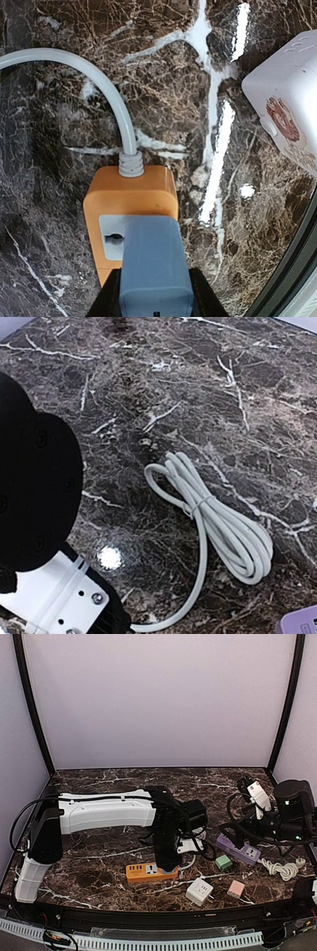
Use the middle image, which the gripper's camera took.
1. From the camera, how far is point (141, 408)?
49.4 centimeters
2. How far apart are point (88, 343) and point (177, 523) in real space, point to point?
41.4 centimeters
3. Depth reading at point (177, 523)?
38.0 centimeters
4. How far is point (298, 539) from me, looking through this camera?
34.6 centimeters
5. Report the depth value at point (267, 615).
30.6 centimeters
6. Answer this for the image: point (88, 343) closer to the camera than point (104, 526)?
no
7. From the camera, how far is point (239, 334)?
57.9 centimeters
